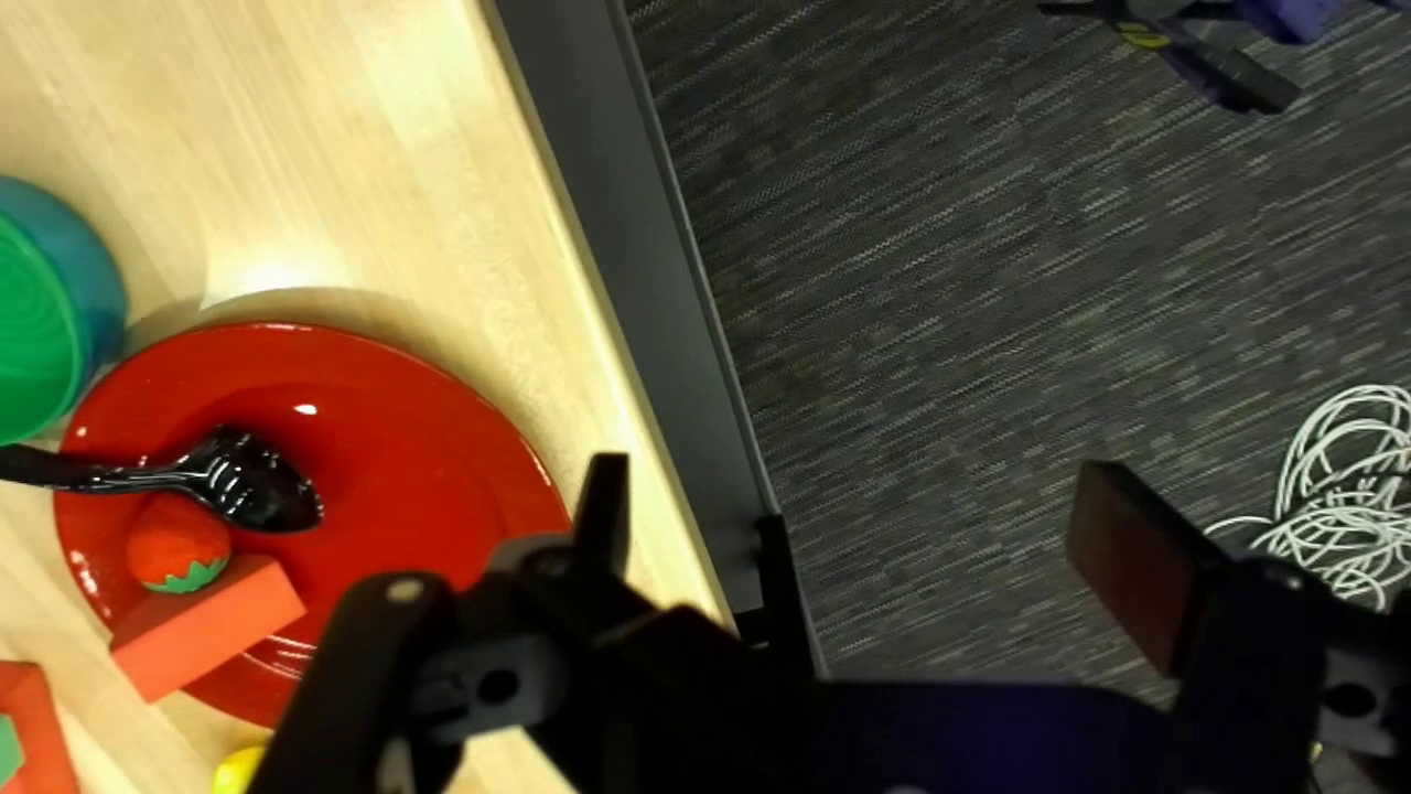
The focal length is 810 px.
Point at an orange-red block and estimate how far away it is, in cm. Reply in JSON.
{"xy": [209, 622], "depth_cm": 39.7}
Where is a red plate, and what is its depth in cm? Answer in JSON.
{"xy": [397, 441], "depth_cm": 40.0}
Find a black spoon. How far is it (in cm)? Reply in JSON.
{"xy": [255, 486], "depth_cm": 39.1}
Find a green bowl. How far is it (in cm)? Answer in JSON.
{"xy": [40, 320], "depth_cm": 36.7}
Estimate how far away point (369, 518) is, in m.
0.418
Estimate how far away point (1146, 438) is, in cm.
145.9
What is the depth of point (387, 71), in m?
0.335
